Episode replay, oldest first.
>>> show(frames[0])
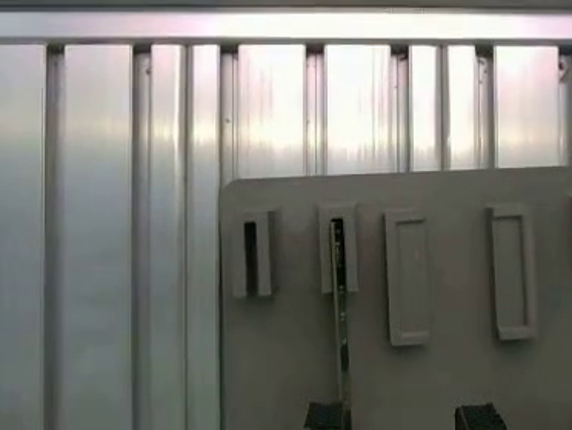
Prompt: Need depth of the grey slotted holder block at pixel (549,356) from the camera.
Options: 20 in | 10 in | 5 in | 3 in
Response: 10 in

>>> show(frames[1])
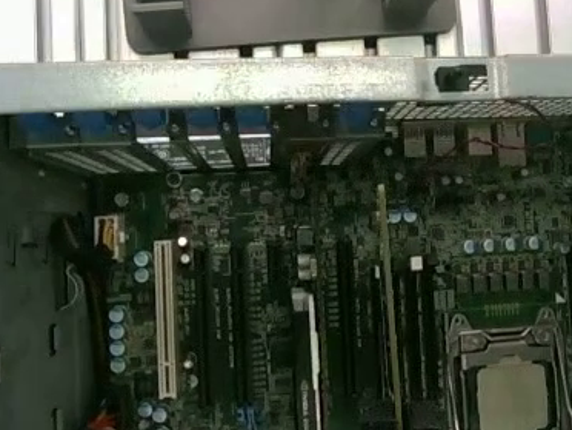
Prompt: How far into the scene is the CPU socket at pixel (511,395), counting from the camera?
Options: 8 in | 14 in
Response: 14 in

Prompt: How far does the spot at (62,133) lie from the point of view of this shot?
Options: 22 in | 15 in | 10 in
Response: 10 in

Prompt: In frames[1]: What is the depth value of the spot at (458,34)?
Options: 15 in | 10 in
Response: 15 in

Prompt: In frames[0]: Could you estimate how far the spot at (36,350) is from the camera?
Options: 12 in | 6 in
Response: 12 in

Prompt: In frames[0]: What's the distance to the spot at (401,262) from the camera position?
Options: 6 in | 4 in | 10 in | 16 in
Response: 10 in

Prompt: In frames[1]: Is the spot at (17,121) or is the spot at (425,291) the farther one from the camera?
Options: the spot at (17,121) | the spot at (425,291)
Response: the spot at (425,291)

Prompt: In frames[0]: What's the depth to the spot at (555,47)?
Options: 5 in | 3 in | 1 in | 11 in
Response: 11 in

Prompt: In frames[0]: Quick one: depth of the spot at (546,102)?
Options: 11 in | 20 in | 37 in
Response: 11 in

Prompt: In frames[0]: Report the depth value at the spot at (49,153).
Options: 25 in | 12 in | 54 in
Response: 12 in

